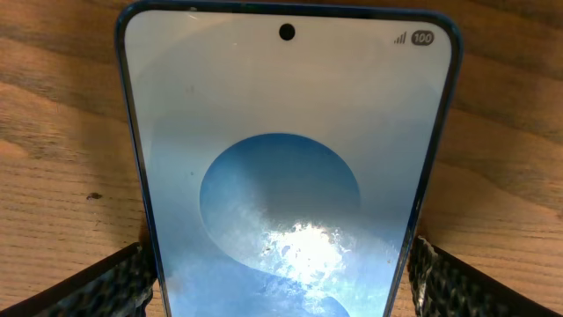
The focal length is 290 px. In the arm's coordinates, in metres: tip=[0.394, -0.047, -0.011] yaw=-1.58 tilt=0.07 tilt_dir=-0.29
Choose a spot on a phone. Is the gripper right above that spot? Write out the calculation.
Phone: at (288, 96)
Spot straight below the gripper: (280, 260)
Error right in the picture ~ 0.001 m
Error up in the picture ~ 0.056 m
Picture right, in the arm's axes = (cos(yaw), sin(yaw)) = (cos(-1.58), sin(-1.58)) = (-0.009, -1.000)
Picture up, in the arm's axes = (-sin(yaw), cos(yaw)) = (1.000, -0.009)
Move = error right * picture right + error up * picture up = 0.001 * (-0.009, -1.000) + 0.056 * (1.000, -0.009) = (0.056, -0.002) m
Goal = tip + move = (0.394, -0.047) + (0.056, -0.002) = (0.450, -0.049) m
Distance to move = sqrt(0.056**2 + (-0.002)**2) = 0.056 m
Lined up (within 0.02 m)? 0.056 >= 0.02, so no
